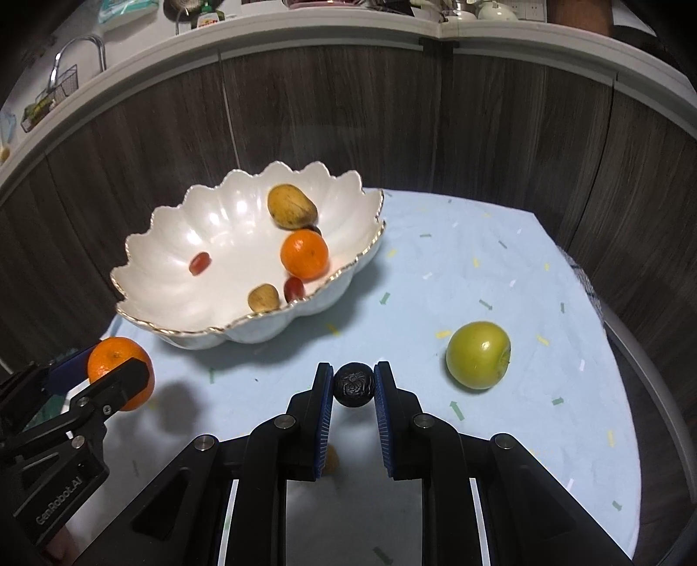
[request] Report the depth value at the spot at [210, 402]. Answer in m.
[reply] Measured from the camera, the spot at [210, 402] is 0.177 metres away.
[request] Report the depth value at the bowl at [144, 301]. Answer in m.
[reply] Measured from the camera, the bowl at [144, 301] is 0.198 metres away.
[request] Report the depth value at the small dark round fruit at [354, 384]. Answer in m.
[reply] Measured from the camera, the small dark round fruit at [354, 384] is 0.113 metres away.
